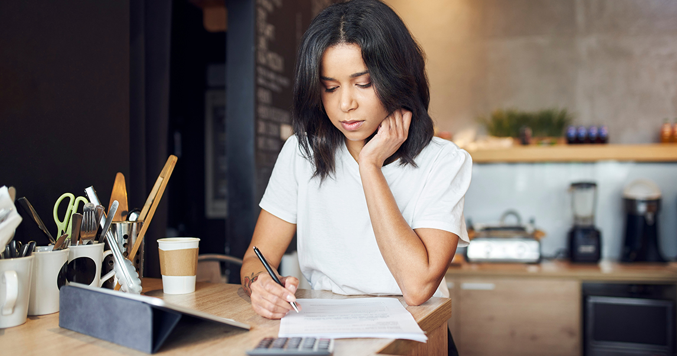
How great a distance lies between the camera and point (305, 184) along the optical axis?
140cm

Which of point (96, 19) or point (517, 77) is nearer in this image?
point (96, 19)

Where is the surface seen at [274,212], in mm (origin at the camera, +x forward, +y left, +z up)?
(1391, 180, -96)

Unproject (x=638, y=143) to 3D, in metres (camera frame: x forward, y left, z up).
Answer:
(3.28, -2.00, 0.23)

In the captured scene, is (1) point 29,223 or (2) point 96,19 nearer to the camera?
(1) point 29,223

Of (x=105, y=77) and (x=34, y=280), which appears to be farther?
(x=105, y=77)

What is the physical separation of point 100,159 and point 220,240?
3.12 metres

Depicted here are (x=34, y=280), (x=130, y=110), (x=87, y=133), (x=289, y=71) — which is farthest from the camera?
(x=289, y=71)

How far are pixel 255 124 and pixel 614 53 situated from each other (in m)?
2.52

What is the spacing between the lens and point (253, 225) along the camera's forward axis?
8.23ft

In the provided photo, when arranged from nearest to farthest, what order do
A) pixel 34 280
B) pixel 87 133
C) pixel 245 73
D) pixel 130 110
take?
1. pixel 34 280
2. pixel 87 133
3. pixel 130 110
4. pixel 245 73

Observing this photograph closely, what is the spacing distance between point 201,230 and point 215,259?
110 inches

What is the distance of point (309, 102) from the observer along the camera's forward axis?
125cm

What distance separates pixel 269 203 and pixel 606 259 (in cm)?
280

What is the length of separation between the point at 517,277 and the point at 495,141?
3.07 ft

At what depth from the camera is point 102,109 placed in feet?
4.46

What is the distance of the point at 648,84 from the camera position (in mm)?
3293

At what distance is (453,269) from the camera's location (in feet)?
9.39

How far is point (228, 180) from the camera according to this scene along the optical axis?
2.57 metres

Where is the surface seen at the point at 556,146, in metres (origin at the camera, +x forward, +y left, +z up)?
(3.10, -1.37, 0.20)

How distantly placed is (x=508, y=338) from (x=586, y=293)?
0.50 metres

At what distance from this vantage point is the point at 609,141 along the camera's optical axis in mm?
3325

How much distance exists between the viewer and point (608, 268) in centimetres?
289
